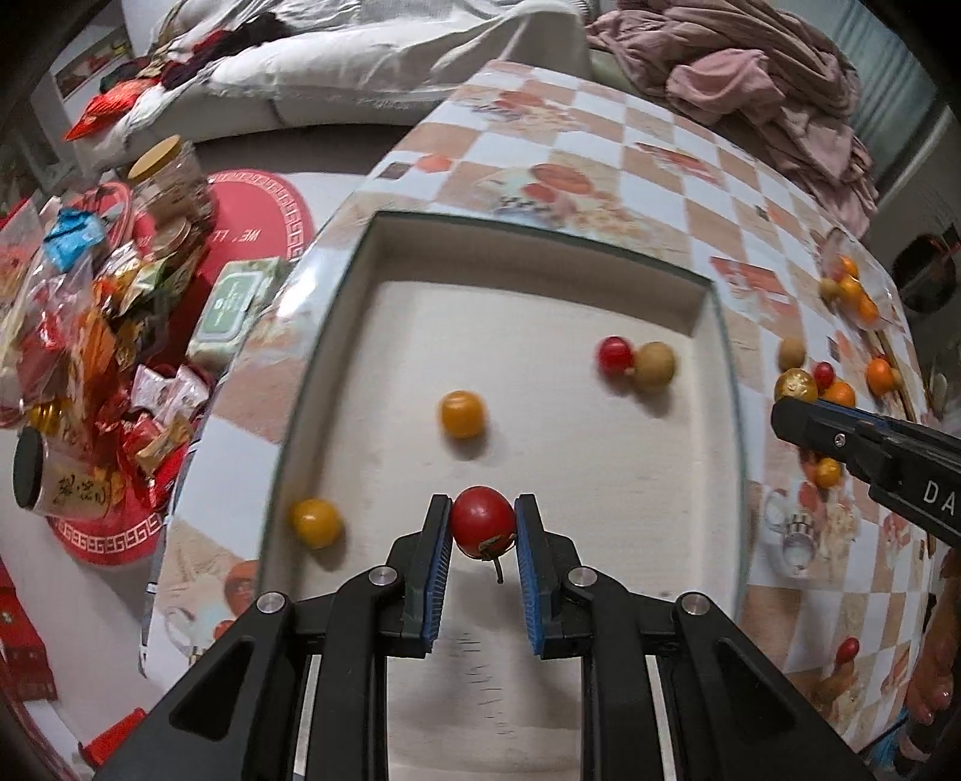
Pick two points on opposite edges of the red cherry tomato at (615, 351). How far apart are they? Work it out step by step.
Real size ≈ 2.0 cm
Opposite edges: (615, 336), (615, 374)
Size in the image = 374 − 336 = 38 px
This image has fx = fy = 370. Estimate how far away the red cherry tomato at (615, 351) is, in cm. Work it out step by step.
Depth = focal length × real size / size in the image = 370 × 2.0 / 38 = 19.5 cm
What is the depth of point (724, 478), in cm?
16.2
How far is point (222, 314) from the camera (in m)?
0.338
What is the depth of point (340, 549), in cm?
15.1
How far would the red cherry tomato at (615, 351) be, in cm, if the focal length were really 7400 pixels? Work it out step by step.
Depth = focal length × real size / size in the image = 7400 × 2.0 / 38 = 389.5 cm
